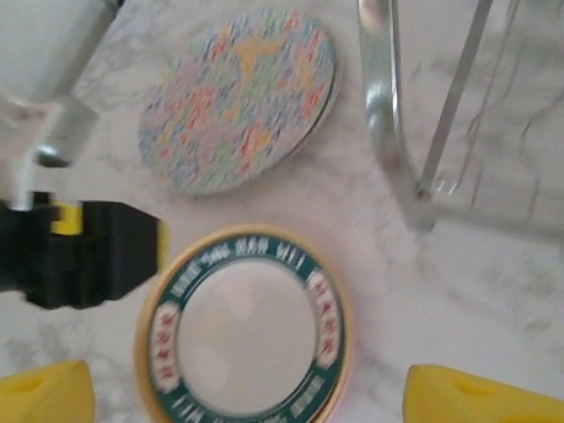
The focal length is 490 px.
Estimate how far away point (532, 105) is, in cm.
40.6
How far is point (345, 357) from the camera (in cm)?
35.8
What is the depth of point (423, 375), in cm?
8.4
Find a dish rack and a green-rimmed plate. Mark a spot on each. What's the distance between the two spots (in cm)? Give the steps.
Dish rack: pixel (533, 150), depth ≈ 38.8 cm
Green-rimmed plate: pixel (241, 349), depth ≈ 42.8 cm
Offset across the image ≈ 29.3 cm
Depth offset = 42.8 - 38.8 = 4.0 cm
Straight-line distance = sqrt(offset across the image^2 + depth offset^2) = sqrt(29.3^2 + 4.0^2) = 29.6 cm
